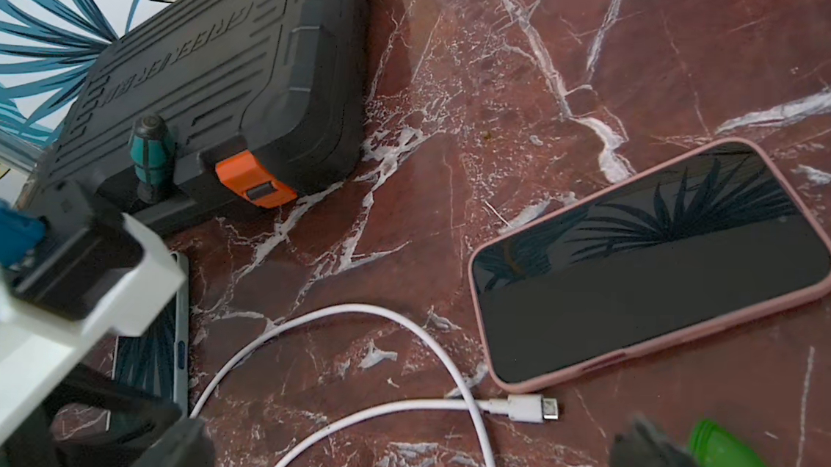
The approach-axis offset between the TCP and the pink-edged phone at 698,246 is 11.9 cm.
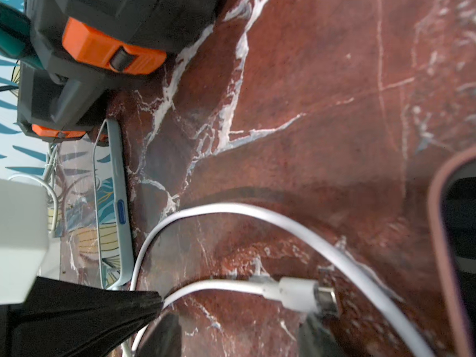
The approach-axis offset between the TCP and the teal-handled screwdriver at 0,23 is 12.3 cm.
